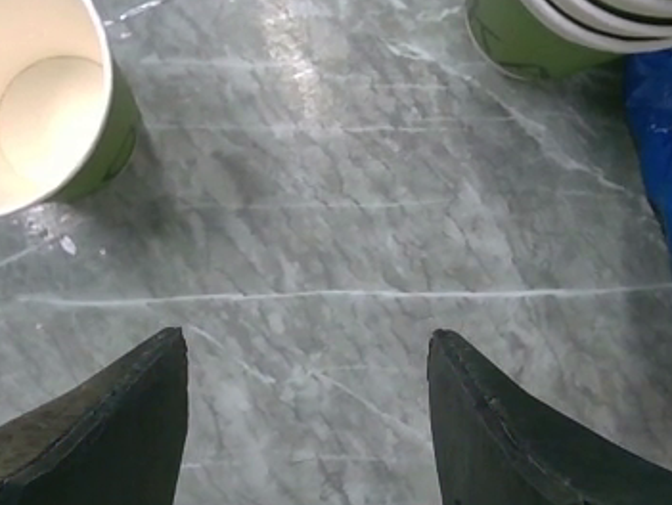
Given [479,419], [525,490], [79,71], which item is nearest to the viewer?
[525,490]

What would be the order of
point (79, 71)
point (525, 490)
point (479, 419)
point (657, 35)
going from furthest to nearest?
point (79, 71)
point (657, 35)
point (479, 419)
point (525, 490)

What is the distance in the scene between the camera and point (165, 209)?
1.104 feet

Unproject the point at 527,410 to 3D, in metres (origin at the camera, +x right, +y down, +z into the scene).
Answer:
(0.026, 0.021, 0.101)

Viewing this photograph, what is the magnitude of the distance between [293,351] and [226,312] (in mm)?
35

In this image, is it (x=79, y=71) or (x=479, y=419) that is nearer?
(x=479, y=419)

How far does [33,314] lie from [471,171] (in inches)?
8.15

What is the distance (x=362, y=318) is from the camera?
34.1 cm

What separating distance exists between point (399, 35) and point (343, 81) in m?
0.033

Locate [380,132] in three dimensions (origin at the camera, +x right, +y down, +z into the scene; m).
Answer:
(0.020, -0.054, 0.341)

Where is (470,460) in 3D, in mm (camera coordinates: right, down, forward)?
(19, 29, 107)

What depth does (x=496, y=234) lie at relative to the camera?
0.344 meters

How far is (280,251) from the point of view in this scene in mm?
339

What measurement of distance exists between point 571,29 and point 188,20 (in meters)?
0.176

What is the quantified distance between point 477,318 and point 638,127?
108mm

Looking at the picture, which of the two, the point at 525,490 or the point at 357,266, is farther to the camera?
the point at 357,266

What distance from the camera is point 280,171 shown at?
0.339 m

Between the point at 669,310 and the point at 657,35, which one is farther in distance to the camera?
the point at 669,310

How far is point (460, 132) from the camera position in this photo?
0.342 meters

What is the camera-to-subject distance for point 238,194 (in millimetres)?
338

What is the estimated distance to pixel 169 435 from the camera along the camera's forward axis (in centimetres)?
13.1

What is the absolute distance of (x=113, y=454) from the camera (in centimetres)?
9.9

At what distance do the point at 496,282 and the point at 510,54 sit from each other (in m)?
0.102
